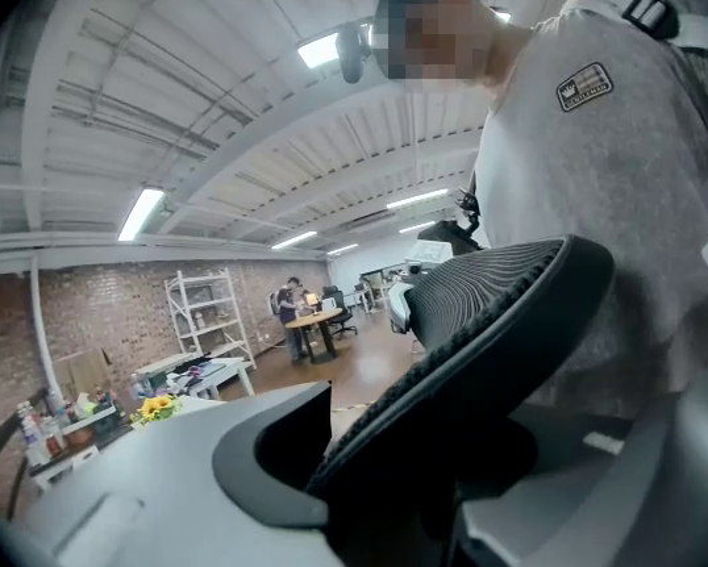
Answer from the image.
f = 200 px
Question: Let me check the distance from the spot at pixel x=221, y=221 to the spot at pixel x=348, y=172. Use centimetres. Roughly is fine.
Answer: 207 cm

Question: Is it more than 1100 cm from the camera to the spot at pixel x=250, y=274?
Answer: No

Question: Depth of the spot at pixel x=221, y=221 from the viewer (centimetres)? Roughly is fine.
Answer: 263 cm

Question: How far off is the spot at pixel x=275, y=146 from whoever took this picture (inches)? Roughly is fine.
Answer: 64 in

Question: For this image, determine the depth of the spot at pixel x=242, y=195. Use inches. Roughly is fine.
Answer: 94 in

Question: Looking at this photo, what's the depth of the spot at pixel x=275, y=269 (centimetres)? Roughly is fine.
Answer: 504 cm

